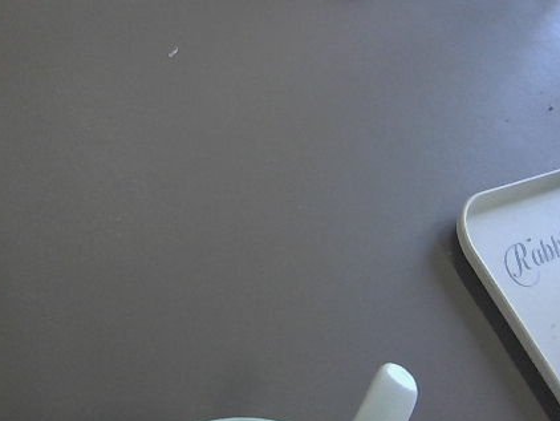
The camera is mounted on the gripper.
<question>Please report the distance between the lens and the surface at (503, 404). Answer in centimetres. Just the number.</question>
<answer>32.5</answer>
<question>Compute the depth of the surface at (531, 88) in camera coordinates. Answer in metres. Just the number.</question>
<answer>0.502</answer>
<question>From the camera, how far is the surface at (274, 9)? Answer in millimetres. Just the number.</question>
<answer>440</answer>
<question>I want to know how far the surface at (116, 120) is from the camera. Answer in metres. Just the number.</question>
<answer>0.334</answer>
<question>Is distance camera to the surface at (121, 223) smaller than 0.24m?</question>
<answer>no</answer>
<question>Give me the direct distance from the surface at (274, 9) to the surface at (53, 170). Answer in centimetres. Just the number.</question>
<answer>21.3</answer>
